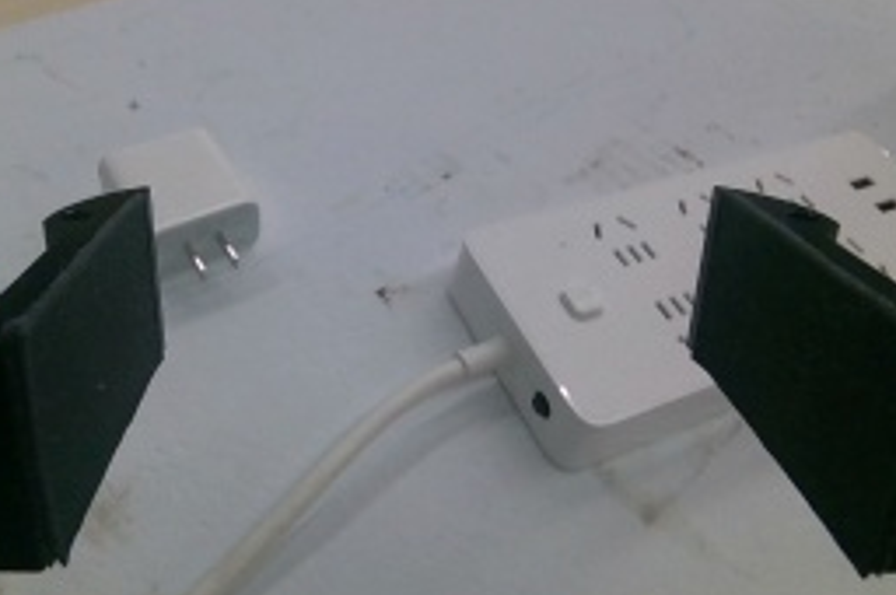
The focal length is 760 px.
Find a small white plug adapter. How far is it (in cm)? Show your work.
Pixel: (176, 166)
Opposite edges: (146, 145), (225, 261)
Apparent size = sqrt((225 - 146)^2 + (261 - 145)^2) = 140 px
Actual size ≈ 5.5 cm
Distance = focal length * actual size / apparent size = 760 * 5.5 / 140 = 29.9 cm
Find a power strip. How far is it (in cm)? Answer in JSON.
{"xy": [575, 281], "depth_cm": 26.7}
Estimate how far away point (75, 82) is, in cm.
36.4
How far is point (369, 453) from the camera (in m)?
0.25
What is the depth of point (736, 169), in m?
0.32
